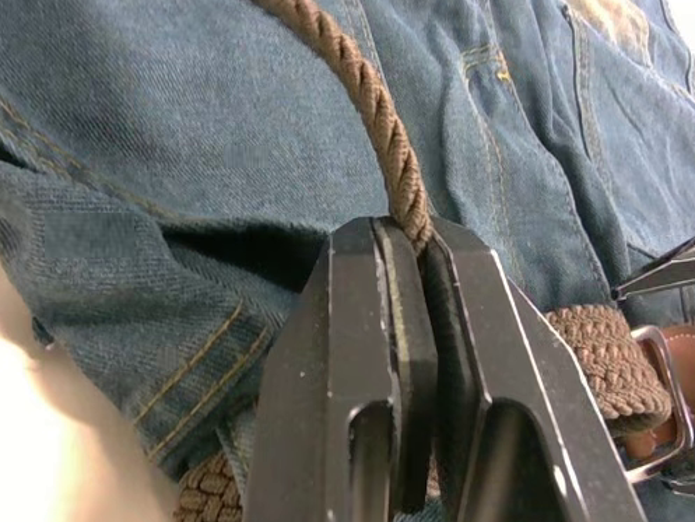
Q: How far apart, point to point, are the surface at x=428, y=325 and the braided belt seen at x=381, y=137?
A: ~0.029 meters.
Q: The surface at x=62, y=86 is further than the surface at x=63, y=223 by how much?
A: ~0.026 meters.
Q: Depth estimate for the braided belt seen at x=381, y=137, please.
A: ~0.080 meters.
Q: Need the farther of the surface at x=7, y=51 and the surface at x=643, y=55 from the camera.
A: The surface at x=643, y=55.
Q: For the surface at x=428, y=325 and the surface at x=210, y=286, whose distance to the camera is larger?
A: The surface at x=210, y=286.
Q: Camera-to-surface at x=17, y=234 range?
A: ~0.116 meters.
